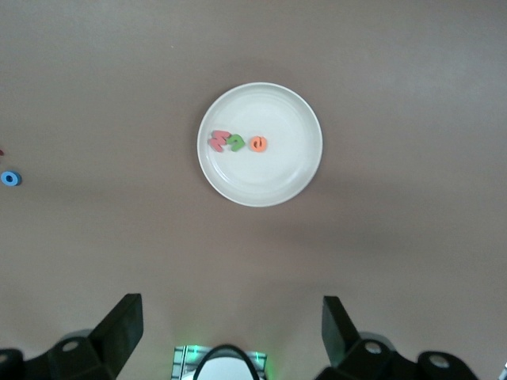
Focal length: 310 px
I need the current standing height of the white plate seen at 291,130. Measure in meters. 0.018 m
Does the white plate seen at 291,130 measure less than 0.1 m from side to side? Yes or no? no
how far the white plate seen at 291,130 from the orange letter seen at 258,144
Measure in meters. 0.059 m
